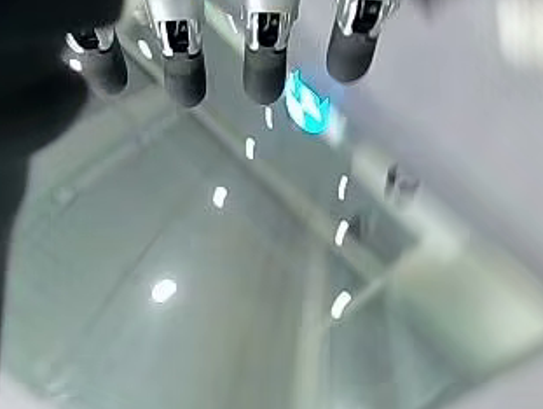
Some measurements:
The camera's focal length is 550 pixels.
Comparing how far the spot at column 491, row 32 and the spot at column 191, row 11 are from the camera, the nearer is the spot at column 191, row 11.
Of the spot at column 449, row 124 and the spot at column 184, row 27, the camera is closer to the spot at column 184, row 27.
The spot at column 465, row 201 has a depth from the camera of 0.654 m.
Seen from the camera, the spot at column 11, row 100 lies at a depth of 0.055 m.
Between the spot at column 465, row 201 and the spot at column 449, row 124, the distance is 0.094 m.
Looking through the camera, the spot at column 465, row 109 is about 0.608 m away.
